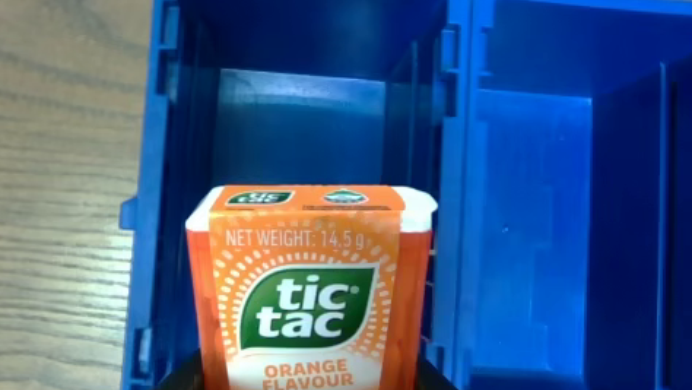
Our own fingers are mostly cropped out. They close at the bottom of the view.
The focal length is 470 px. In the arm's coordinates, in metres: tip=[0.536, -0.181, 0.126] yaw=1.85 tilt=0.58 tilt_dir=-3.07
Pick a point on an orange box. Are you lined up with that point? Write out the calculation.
Orange box: at (313, 323)
Going straight down, the gripper lands at: (300, 381)
Offset right in the picture ≈ 0.000 m
Offset up in the picture ≈ 0.016 m
Picture right, in the arm's axes = (cos(yaw), sin(yaw)) = (cos(1.85), sin(1.85)) = (-0.276, 0.961)
Picture up, in the arm's axes = (-sin(yaw), cos(yaw)) = (-0.961, -0.276)
Move = offset right · picture right + offset up · picture up = 0.000 · (-0.276, 0.961) + 0.016 · (-0.961, -0.276) = (-0.015, -0.004) m
New position = tip + move = (0.536, -0.181) + (-0.015, -0.004) = (0.521, -0.185) m
Distance to move = √((-0.015)² + (-0.004)²) = 0.016 m
Lined up (within 0.02 m)? 0.016 < 0.02, so yes
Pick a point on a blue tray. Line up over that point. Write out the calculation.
Blue tray: at (456, 102)
Going straight down, the gripper lands at: (300, 381)
Offset right in the picture ≈ 0.050 m
Offset up in the picture ≈ 0.072 m
Picture right, in the arm's axes = (cos(yaw), sin(yaw)) = (cos(1.85), sin(1.85)) = (-0.276, 0.961)
Picture up, in the arm's axes = (-sin(yaw), cos(yaw)) = (-0.961, -0.276)
Move = offset right · picture right + offset up · picture up = 0.050 · (-0.276, 0.961) + 0.072 · (-0.961, -0.276) = (-0.083, 0.028) m
New position = tip + move = (0.536, -0.181) + (-0.083, 0.028) = (0.453, -0.153) m
Distance to move = √((-0.083)² + 0.028²) = 0.088 m
Lined up before the move (within 0.02 m)? 0.088 ≥ 0.02, so no
